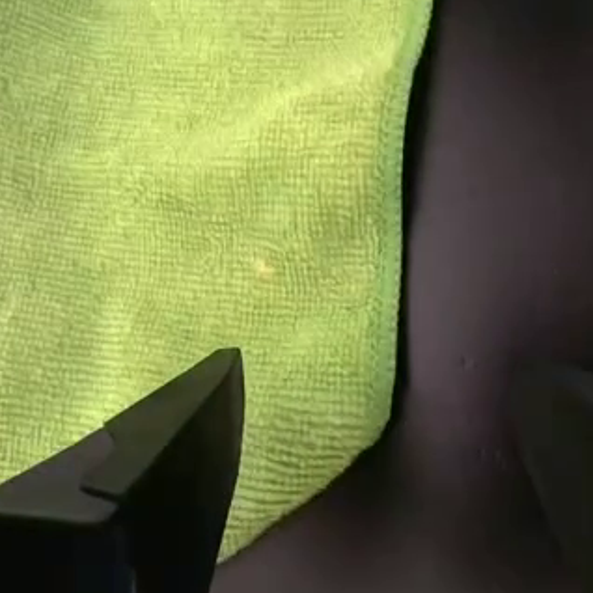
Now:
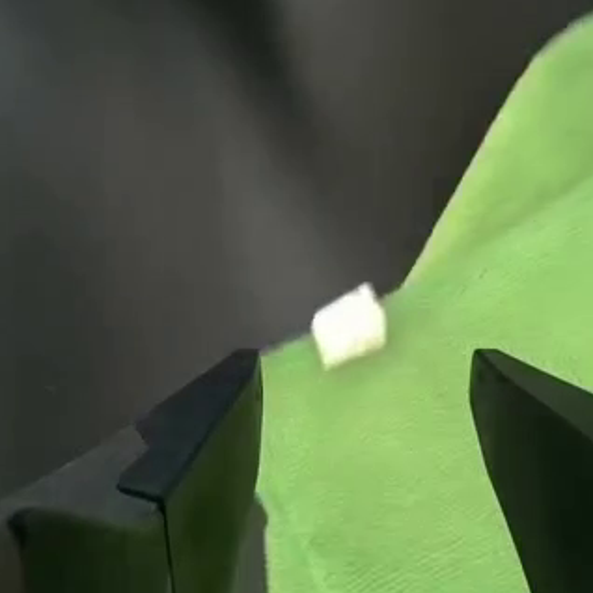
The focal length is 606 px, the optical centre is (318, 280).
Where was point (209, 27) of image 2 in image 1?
out of view
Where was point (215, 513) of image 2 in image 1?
on the gripper
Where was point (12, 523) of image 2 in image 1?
on the gripper
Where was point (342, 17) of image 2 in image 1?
out of view
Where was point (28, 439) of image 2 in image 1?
out of view
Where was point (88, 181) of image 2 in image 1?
out of view
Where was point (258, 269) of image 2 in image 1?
out of view
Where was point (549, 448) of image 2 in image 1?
on the gripper
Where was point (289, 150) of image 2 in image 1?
out of view
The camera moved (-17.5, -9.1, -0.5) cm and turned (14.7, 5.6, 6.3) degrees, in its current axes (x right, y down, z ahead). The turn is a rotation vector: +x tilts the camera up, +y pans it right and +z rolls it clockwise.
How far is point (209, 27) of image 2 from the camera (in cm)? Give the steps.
Match in image 1: out of view, so can't triangulate
Depth by eye ≈ 29.7 cm
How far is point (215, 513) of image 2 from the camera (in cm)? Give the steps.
Match in image 1: it moves with the camera, so can't triangulate
Depth by eye ≈ 7.5 cm
